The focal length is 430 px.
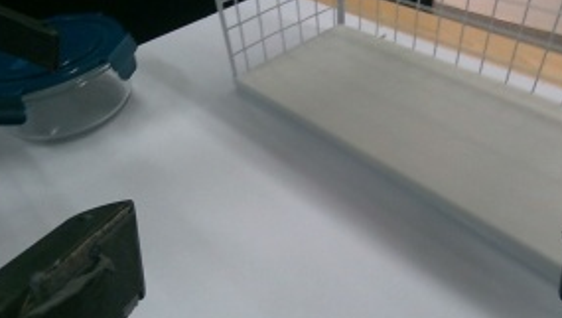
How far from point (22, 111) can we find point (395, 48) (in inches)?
13.80

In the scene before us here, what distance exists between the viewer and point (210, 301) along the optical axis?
26.8cm

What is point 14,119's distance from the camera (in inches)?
15.16

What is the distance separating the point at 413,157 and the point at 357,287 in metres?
0.114

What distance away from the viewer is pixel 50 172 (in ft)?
1.253

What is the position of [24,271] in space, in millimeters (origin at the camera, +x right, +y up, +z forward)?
(-37, -16, 63)

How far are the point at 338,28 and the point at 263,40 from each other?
0.285 ft

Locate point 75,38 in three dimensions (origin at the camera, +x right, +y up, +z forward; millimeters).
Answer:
(-196, 115, 435)

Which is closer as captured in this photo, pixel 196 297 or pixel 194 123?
pixel 196 297

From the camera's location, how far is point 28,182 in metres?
0.376

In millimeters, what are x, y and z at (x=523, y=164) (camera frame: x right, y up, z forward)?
(176, -4, 299)

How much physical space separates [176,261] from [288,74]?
0.221 m

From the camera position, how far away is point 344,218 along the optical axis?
30.4 cm

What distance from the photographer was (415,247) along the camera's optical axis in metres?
0.276

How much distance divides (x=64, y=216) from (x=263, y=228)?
158mm

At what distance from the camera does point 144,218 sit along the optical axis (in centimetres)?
32.9

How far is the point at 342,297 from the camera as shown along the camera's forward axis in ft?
0.844

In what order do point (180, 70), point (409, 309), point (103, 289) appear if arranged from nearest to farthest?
point (103, 289), point (409, 309), point (180, 70)

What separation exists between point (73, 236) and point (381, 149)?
11.12 inches

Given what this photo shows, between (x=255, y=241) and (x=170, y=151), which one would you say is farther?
(x=170, y=151)

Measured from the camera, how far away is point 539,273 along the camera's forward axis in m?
0.248

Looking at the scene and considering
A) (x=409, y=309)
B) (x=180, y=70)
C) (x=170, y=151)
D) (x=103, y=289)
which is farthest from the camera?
(x=180, y=70)
